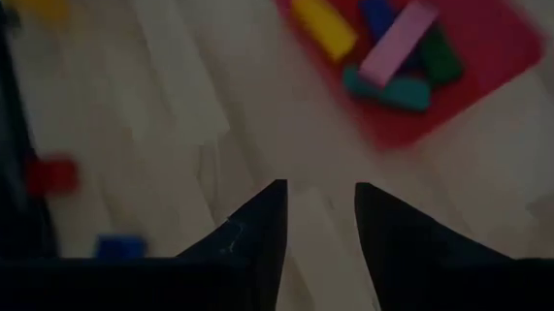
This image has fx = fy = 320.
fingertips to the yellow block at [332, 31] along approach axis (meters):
0.19
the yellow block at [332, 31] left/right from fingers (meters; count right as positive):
+0.02
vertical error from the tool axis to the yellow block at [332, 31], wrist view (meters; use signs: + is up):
+0.05
